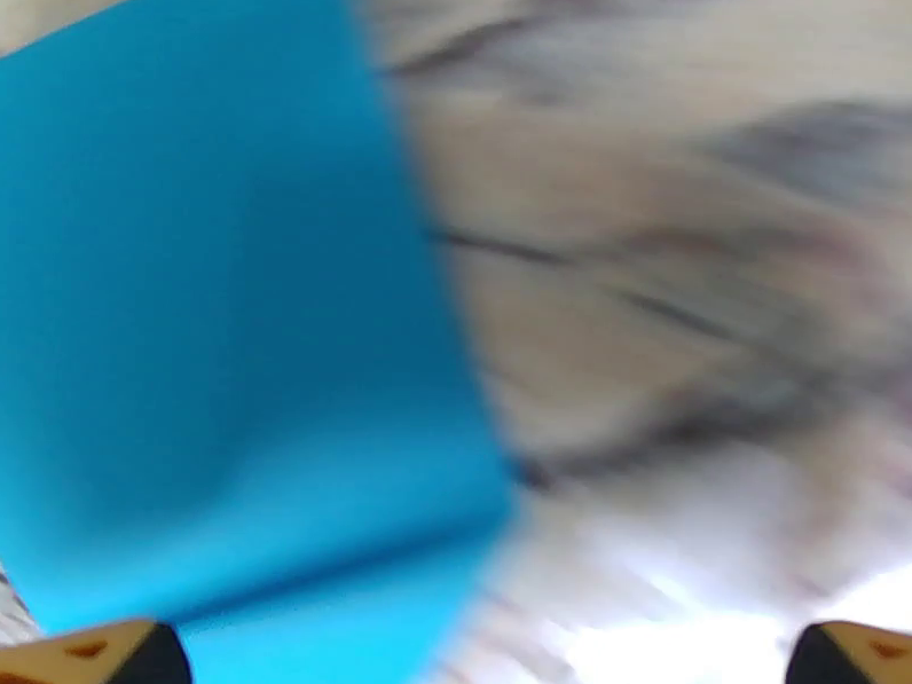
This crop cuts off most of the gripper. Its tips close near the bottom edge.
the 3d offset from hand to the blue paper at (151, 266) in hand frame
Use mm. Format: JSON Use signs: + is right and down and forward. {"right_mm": -44, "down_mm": -37, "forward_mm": 40}
